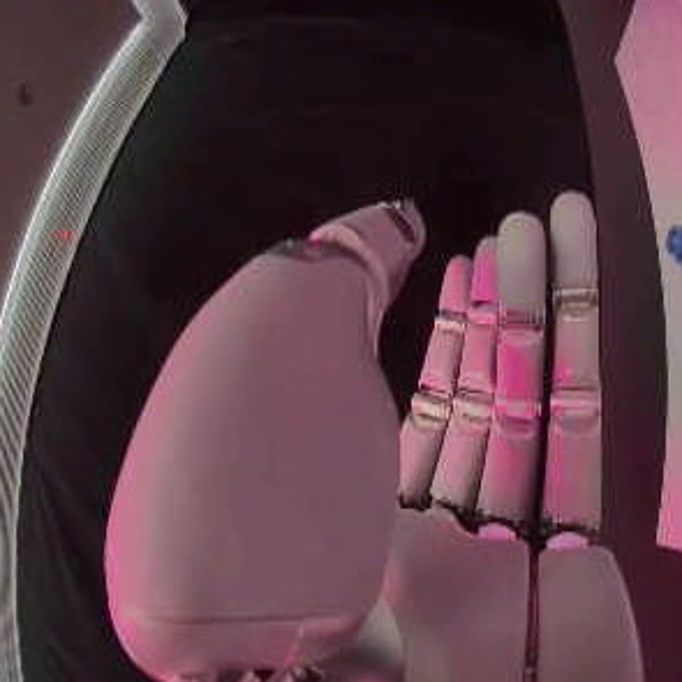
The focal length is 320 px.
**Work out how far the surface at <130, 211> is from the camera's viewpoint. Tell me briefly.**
The camera sees the surface at <130, 211> at a depth of 96.7 cm.

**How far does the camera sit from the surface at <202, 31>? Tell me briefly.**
From the lens, the surface at <202, 31> is about 104.4 cm away.

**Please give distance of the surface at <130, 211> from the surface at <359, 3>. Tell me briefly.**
The Euclidean distance from the surface at <130, 211> to the surface at <359, 3> measures 97.3 cm.

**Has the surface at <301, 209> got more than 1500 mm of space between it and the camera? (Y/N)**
N

